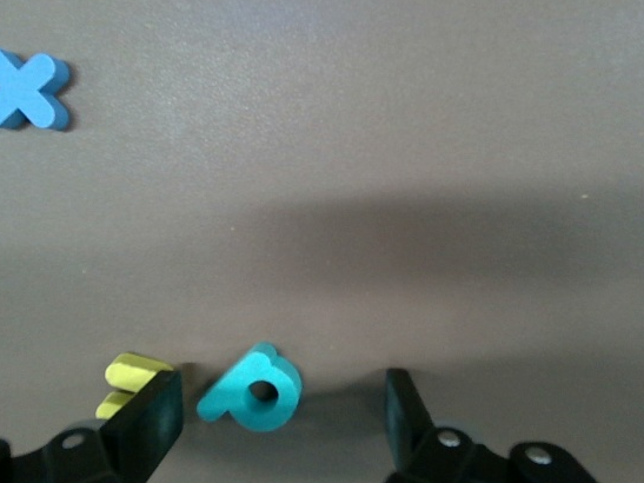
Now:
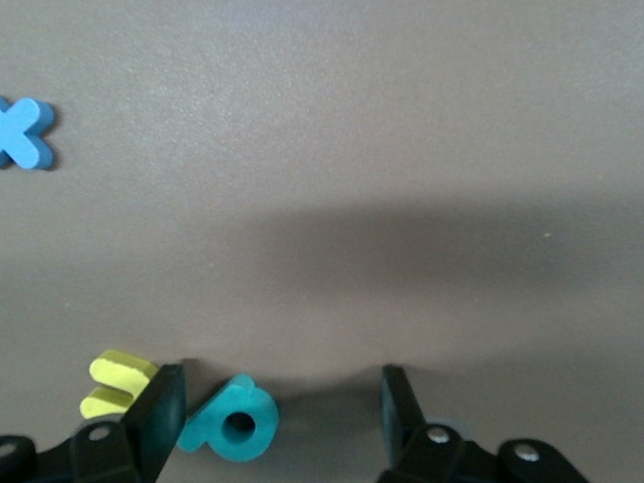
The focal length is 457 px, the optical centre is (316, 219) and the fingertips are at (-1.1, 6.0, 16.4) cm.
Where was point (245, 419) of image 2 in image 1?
[268, 387]
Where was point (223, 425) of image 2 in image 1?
[245, 394]
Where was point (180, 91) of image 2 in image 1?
[200, 47]
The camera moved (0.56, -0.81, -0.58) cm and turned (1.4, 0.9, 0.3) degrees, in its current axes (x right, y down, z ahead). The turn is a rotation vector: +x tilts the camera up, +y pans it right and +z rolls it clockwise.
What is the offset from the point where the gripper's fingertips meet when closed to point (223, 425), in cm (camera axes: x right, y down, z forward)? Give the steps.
Match in image 1: (245, 394)
Lens distortion: small
Without the rotation = (245, 394) rotated by (-1.4, -0.9, -0.3) degrees = (238, 408)
Shift in y = 408 - 425 = -17 px
Pixels from centre = 408 - 219 = 189 px
Depth = (focal length × move down - pixels from centre × move ahead) / shift = (457 × (-0.81) - 189 × (-0.58)) / (-17) = (-370.17 - (-109.62)) / (-17) = -260.55 / (-17) = 15.3 cm
Right of the camera = (x - centre x) × depth / focal length = (223 - 316) × 15.3 / 457 = -3.1 cm
Down from the camera = (y - centre y) × depth / focal length = (425 - 219) × 15.3 / 457 = 6.9 cm
Offset = (right, down, depth) - fingertips = (-3.1, 6.9, 15.3) - (-1.1, 6.0, 16.4) = (-2.0, 0.9, -1.1) cm
Would the fingertips close on that exact spot? maybe
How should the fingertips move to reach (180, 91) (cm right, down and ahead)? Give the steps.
Match in image 1: (200, 47)
Lens distortion: small
Without the rotation = (200, 47) rotated by (-1.4, -0.9, -0.3) degrees = (193, 60)
Shift in y = 60 - 91 = -31 px
Pixels from centre = 60 - 219 = -159 px
Depth = (focal length × move down - pixels from centre × move ahead) / shift = (457 × (-0.81) - (-159) × (-0.58)) / (-31) = (-370.17 - 92.22) / (-31) = -462.39 / (-31) = 14.9 cm
Right of the camera = (x - centre x) × depth / focal length = (180 - 316) × 14.9 / 457 = -4.4 cm
Down from the camera = (y - centre y) × depth / focal length = (91 - 219) × 14.9 / 457 = -4.2 cm
Offset = (right, down, depth) - fingertips = (-4.4, -4.2, 14.9) - (-1.1, 6.0, 16.4) = (-3.3, -10.2, -1.5) cm
Would the fingertips close on that exact spot? no
